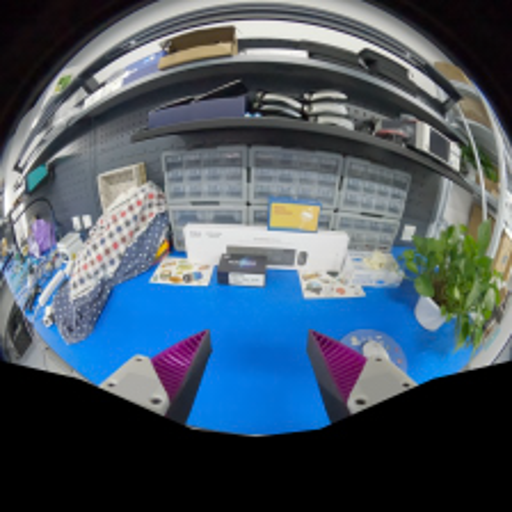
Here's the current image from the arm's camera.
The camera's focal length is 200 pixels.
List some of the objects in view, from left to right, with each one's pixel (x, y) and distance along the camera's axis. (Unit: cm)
1. checkered cloth: [122, 225], 54.5 cm
2. sticker sheet: [172, 270], 64.1 cm
3. clear plastic container: [181, 216], 65.3 cm
4. clear plastic drawer cabinet: [197, 174], 57.8 cm
5. navy blue box: [213, 108], 40.1 cm
6. small black box: [232, 268], 58.0 cm
7. clear plastic container: [257, 213], 63.2 cm
8. clear plastic drawer cabinet: [275, 172], 56.1 cm
9. yellow blue box: [282, 213], 56.1 cm
10. sticker sheet: [314, 284], 60.2 cm
11. clear plastic drawer cabinet: [366, 186], 55.1 cm
12. clear plastic container: [366, 234], 64.8 cm

